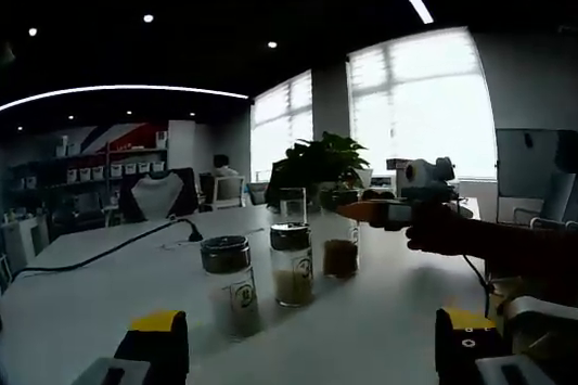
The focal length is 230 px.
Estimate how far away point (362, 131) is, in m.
2.625
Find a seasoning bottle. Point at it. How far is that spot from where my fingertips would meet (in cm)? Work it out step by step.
Where the fingertips would meet: at (309, 301), depth ≈ 12.4 cm
Seasoning bottle: at (290, 236), depth ≈ 22.9 cm
Ahead = object depth - fingertip depth = 22.9 - 12.4 = 10.5 cm
Right of the fingertips ≈ -2.1 cm
Down from the fingertips ≈ -2.7 cm
Distance = √(ahead² + right² + down²) = √(10.5² + (-2.1)² + (-2.7)²) = 11.0 cm
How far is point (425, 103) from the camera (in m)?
2.033
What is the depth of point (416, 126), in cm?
215.3
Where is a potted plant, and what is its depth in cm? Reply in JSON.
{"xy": [321, 166], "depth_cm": 100.3}
